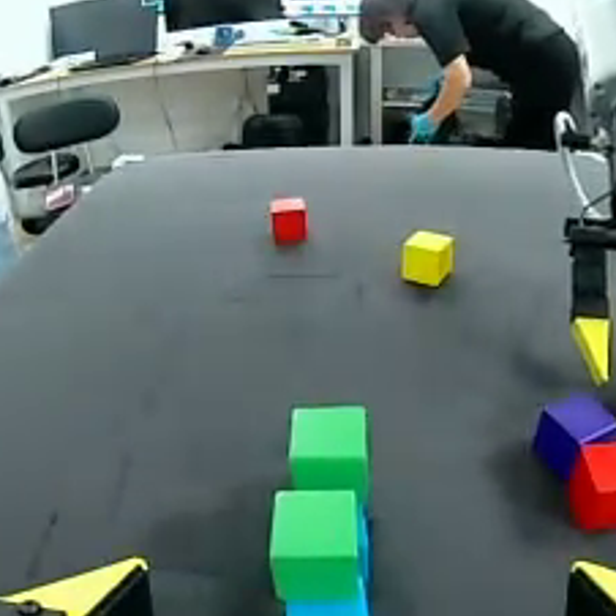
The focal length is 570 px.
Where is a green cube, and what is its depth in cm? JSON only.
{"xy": [314, 527], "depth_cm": 19.2}
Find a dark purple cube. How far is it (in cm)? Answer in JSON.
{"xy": [576, 423], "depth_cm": 27.2}
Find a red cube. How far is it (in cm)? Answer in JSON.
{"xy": [611, 483], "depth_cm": 24.0}
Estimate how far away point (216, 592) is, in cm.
23.2
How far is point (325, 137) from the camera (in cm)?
244.3
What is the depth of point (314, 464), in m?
0.221
